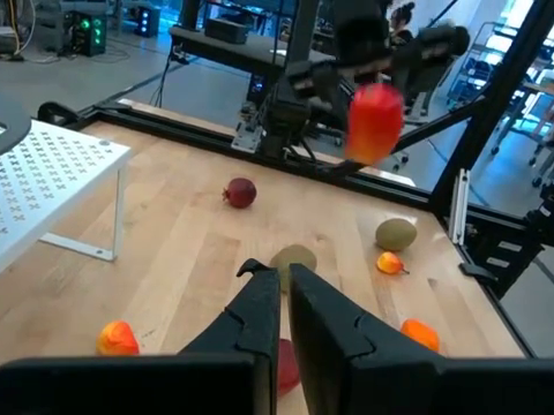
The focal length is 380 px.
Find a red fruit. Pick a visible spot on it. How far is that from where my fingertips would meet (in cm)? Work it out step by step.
Where the fingertips would meet: pixel (281, 276), depth ≈ 11.0 cm
Red fruit: pixel (239, 194), depth ≈ 58.2 cm
Ahead = object depth - fingertip depth = 58.2 - 11.0 = 47.2 cm
Right of the fingertips ≈ -2.1 cm
Down from the fingertips ≈ -4.6 cm
Distance = √(ahead² + right² + down²) = √(47.2² + (-2.1)² + (-4.6)²) = 47.5 cm
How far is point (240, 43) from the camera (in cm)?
118.3
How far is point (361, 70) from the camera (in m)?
0.43
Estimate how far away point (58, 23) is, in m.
4.20
